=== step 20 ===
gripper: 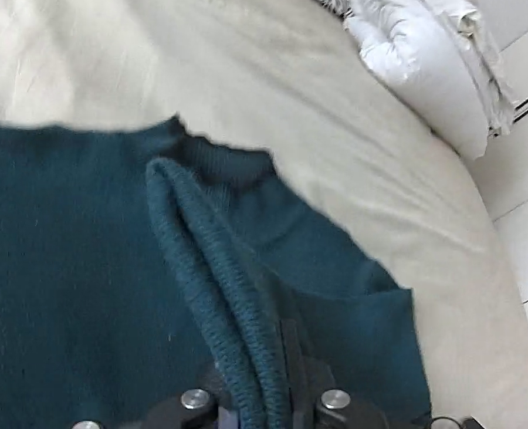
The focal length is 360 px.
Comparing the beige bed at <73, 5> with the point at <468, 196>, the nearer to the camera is the beige bed at <73, 5>.
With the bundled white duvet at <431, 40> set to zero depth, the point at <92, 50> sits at -0.606 metres.
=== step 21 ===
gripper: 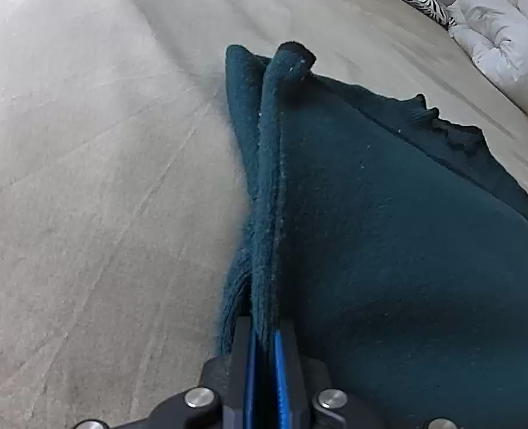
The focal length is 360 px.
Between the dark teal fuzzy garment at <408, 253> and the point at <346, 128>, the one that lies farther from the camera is the point at <346, 128>.
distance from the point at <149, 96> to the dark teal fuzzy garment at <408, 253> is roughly 0.154 metres
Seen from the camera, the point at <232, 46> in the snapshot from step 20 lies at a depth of 0.549 metres.
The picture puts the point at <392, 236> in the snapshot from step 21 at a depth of 0.170 metres.
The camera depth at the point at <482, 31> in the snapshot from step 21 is 1.051 metres.
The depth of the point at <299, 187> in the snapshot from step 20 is 0.452 metres.
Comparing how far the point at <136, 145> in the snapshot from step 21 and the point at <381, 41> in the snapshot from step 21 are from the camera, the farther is the point at <381, 41> in the snapshot from step 21.
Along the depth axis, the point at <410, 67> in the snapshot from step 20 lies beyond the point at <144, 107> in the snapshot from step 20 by 0.628 metres.
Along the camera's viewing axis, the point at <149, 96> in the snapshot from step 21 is 0.173 metres out.
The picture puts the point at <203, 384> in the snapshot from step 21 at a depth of 0.082 metres.
